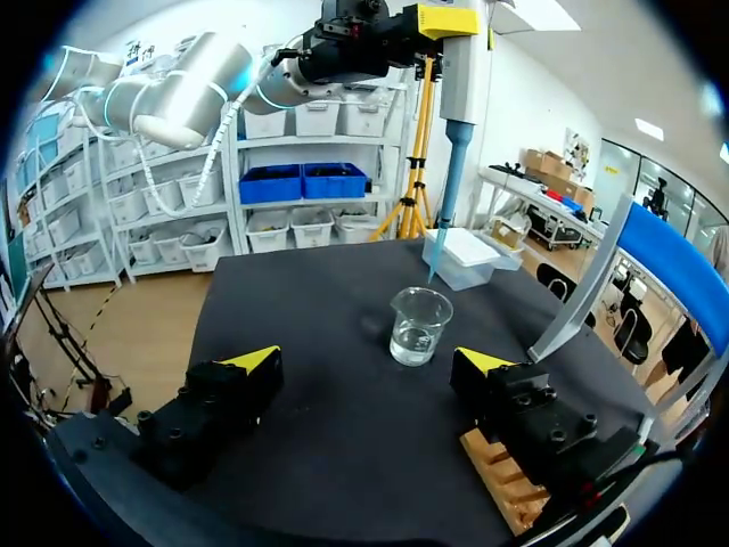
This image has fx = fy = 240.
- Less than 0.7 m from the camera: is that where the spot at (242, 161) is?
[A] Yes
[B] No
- B
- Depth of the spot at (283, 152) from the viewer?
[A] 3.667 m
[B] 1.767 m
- B
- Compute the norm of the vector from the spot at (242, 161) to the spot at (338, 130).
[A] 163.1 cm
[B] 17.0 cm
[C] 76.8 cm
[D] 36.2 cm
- C
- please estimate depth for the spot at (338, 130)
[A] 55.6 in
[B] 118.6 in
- A
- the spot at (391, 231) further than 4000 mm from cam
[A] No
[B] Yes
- A
